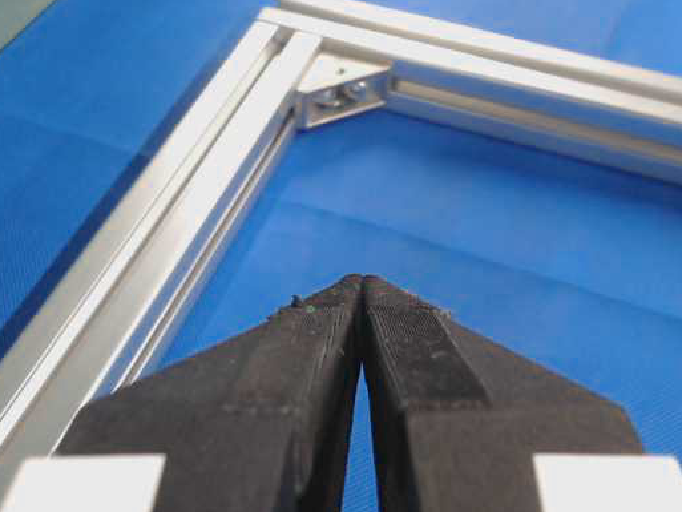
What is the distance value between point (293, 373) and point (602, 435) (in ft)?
0.110

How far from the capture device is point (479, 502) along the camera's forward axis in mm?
65

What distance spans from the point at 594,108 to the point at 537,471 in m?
0.277

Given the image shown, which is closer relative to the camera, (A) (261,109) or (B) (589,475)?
(B) (589,475)

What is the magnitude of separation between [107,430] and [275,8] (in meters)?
0.331

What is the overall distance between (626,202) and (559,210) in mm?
28

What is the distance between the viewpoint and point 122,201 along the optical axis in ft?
0.907

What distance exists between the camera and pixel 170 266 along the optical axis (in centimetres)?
25.8

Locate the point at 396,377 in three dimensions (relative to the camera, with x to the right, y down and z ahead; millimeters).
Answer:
(6, 13, 90)

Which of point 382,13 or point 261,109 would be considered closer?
point 261,109

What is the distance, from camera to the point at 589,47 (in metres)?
0.393

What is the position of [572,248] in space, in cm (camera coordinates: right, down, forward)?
(8.4, -0.3, 30.7)

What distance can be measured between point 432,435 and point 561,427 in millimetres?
11

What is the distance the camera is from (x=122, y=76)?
14.32 inches

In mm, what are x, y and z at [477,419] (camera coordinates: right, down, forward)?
(12, 14, 74)

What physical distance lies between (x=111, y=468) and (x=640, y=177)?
0.993 ft

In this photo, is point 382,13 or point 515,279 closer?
point 515,279

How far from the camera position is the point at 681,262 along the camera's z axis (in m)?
0.305

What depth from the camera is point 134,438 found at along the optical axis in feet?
0.240

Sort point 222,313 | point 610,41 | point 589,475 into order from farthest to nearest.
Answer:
point 610,41, point 222,313, point 589,475

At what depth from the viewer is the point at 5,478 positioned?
214mm

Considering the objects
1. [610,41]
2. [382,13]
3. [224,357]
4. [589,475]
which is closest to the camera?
[589,475]

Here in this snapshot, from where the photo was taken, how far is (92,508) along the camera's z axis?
0.213 feet
